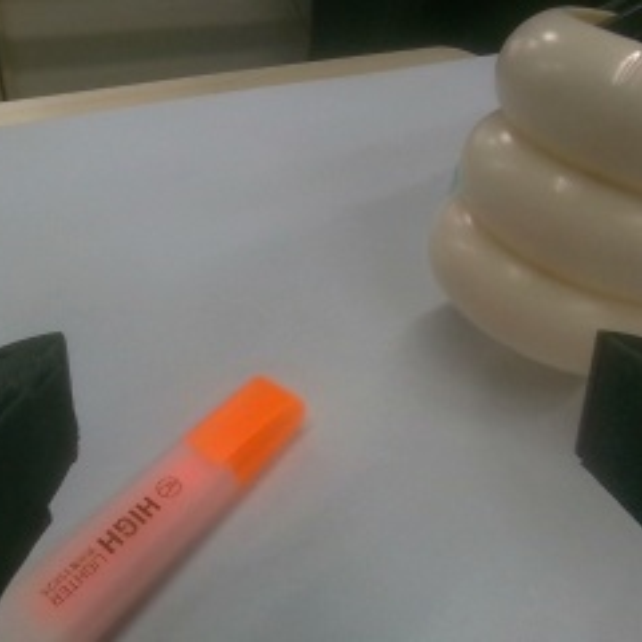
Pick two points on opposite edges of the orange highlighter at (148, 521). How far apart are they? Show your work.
Actual size ~ 2.3 cm
Endpoints: (124, 494), (179, 556)
Size in pixels = sqrt((179 - 124)**2 + (556 - 494)**2) = 83 px
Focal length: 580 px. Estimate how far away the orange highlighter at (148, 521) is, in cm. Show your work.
Distance = focal length * actual size / size in pixels = 580 * 2.3 / 83 = 16.1 cm
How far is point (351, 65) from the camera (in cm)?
62.8
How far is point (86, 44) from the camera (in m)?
1.435
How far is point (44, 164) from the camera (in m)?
0.347
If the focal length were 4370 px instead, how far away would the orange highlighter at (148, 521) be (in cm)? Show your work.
Distance = focal length * actual size / size in pixels = 4370 * 2.3 / 83 = 121.1 cm
